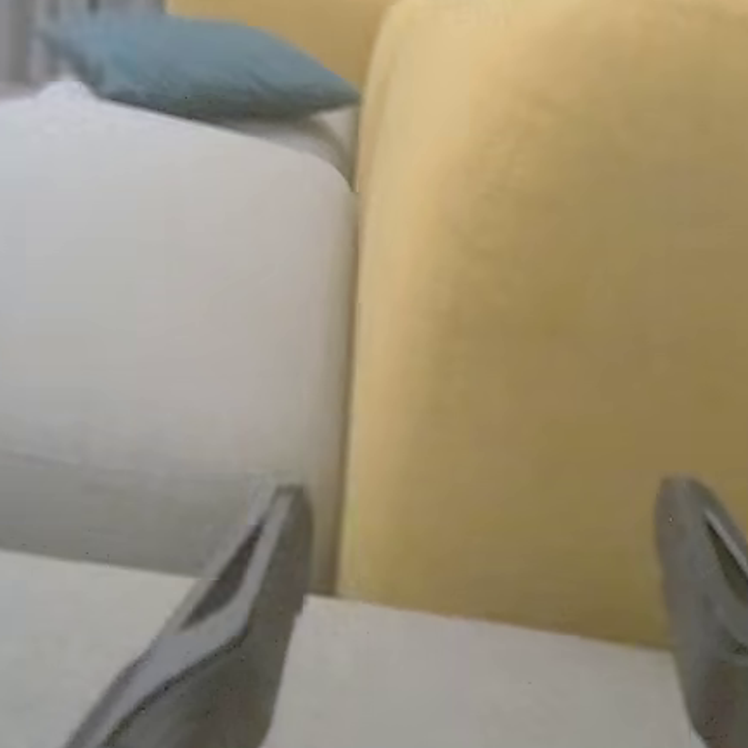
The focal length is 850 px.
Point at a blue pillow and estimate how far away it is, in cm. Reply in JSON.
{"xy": [187, 66], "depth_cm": 145.3}
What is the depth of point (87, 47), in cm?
146.1
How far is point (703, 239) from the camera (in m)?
0.411
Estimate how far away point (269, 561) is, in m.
0.095
